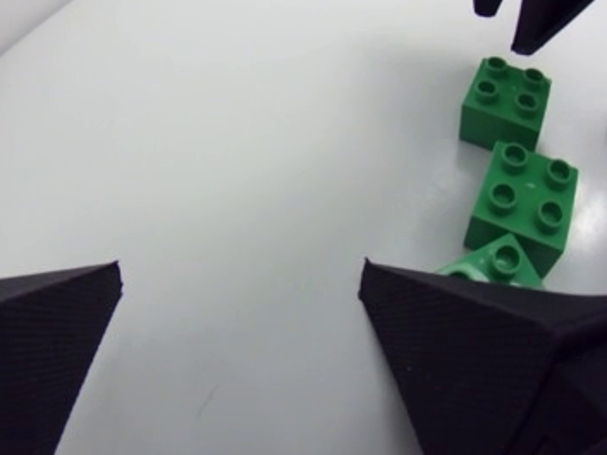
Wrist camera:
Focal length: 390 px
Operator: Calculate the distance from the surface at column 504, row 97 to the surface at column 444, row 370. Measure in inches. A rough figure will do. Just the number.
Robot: 4
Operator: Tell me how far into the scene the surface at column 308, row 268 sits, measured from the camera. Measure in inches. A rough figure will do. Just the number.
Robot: 5
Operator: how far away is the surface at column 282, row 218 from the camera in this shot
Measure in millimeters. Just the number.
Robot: 142
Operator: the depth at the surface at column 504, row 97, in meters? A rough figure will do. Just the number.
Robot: 0.12
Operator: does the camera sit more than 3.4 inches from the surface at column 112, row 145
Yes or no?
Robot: Yes
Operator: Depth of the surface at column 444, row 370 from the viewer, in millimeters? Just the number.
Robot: 74
